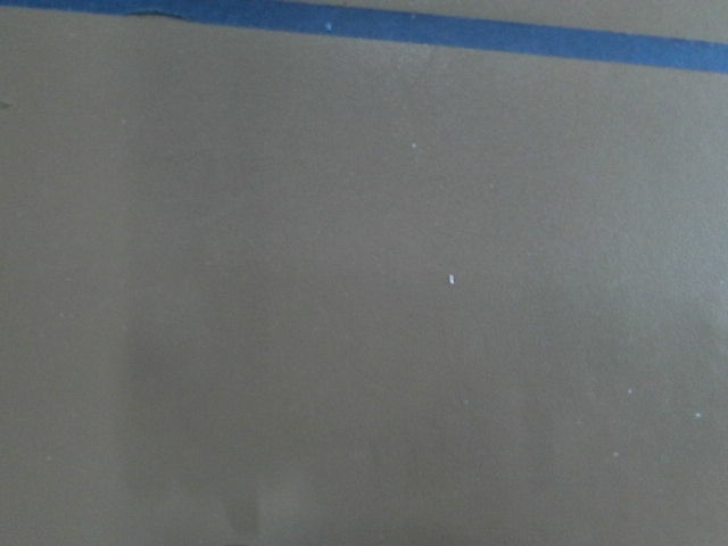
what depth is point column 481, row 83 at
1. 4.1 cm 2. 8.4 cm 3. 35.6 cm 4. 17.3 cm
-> 4
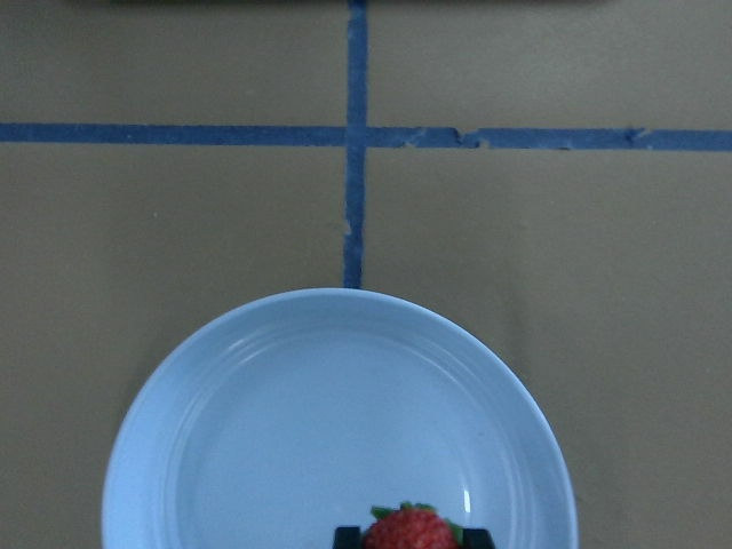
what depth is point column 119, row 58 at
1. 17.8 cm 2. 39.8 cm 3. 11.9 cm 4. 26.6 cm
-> 4
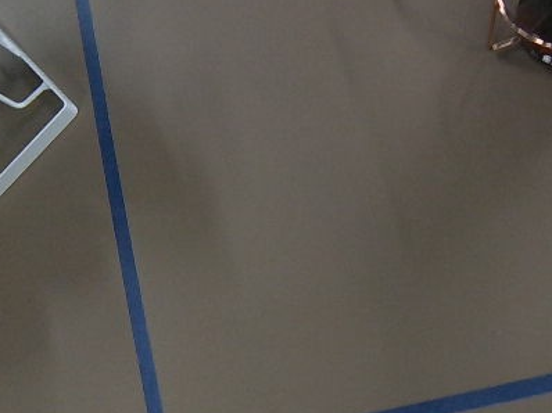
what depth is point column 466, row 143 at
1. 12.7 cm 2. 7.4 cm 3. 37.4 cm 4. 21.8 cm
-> 3
